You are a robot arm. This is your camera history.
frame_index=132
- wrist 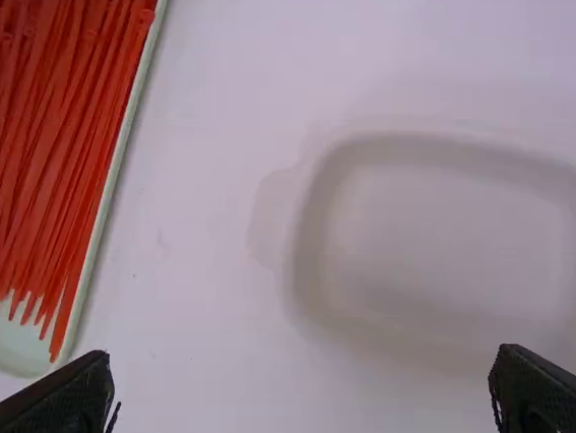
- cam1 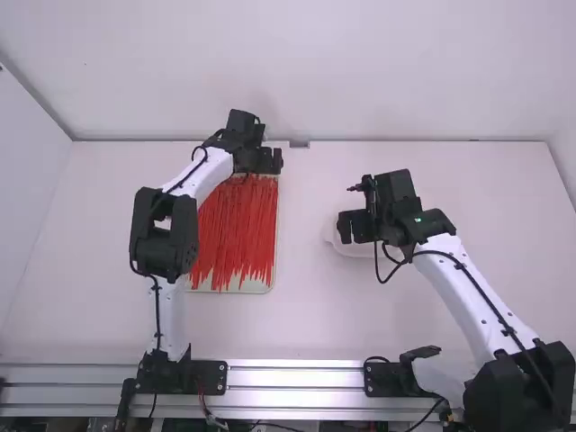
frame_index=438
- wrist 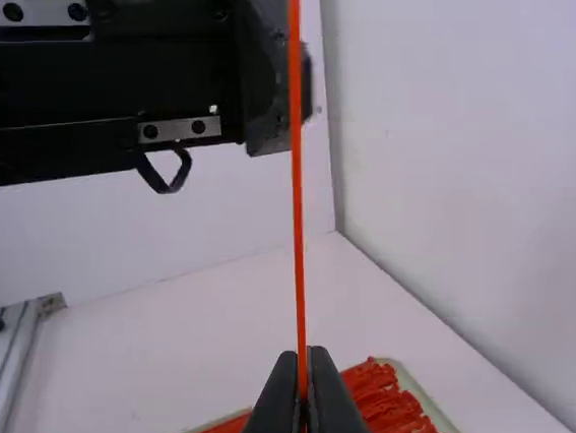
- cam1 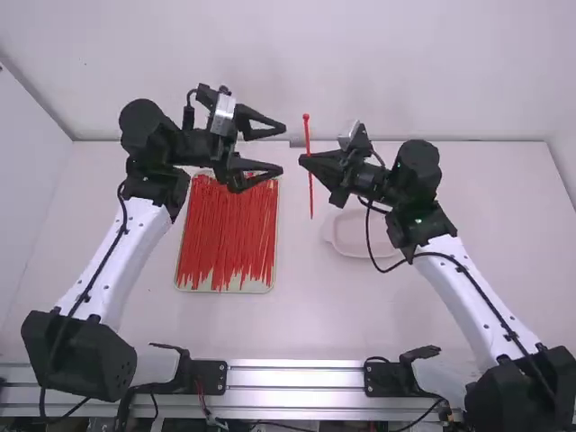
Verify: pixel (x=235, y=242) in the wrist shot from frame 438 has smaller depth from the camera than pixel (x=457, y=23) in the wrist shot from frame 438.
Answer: No.
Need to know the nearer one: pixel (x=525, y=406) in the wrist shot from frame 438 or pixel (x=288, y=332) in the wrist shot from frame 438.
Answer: Pixel (x=525, y=406) in the wrist shot from frame 438.
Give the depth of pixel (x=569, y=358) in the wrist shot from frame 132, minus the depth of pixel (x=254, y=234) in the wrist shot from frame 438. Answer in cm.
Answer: -68.8 centimeters.
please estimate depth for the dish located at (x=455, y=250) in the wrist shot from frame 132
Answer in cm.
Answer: 25.6 centimeters.
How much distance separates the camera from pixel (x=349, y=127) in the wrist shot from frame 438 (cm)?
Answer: 86.4 centimeters.
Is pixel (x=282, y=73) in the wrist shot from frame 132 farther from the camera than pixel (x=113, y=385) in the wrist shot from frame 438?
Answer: No.
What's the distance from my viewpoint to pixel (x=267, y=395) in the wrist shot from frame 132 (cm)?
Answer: 27.1 centimeters.
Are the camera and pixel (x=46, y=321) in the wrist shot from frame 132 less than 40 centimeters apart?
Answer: Yes.
